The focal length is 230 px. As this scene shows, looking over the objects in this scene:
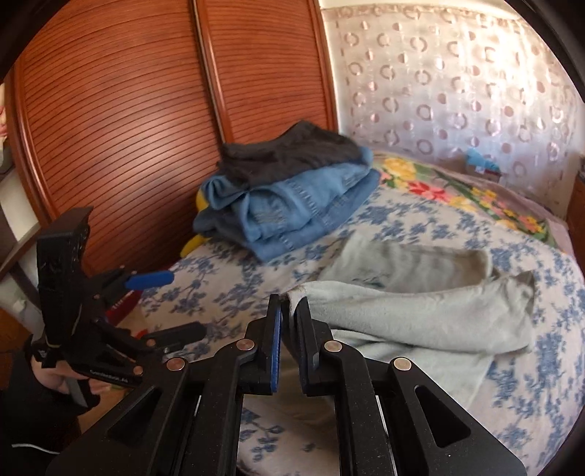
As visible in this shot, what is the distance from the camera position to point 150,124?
575 mm

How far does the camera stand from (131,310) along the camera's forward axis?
1.867ft

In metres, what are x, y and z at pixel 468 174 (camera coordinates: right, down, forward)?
(1.414, -0.527, 1.272)

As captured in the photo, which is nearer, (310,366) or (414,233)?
(310,366)

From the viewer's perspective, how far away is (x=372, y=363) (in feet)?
0.226

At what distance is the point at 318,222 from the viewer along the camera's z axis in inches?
12.53

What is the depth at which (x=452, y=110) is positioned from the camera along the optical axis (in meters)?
1.221

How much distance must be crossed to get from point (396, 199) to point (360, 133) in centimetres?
196.2

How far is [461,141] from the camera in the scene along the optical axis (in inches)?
51.81

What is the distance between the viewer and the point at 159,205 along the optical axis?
0.708 meters

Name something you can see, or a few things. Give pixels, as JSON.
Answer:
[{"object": "pants", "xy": [420, 315]}]

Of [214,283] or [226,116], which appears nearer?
[214,283]

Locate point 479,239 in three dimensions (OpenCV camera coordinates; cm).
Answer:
(30.7, -0.5, 26.2)

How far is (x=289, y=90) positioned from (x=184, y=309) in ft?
3.379

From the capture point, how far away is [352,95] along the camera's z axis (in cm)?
177.8

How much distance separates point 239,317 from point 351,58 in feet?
7.577

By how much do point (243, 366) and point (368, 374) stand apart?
0.043 metres

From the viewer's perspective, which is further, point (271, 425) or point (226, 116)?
point (226, 116)
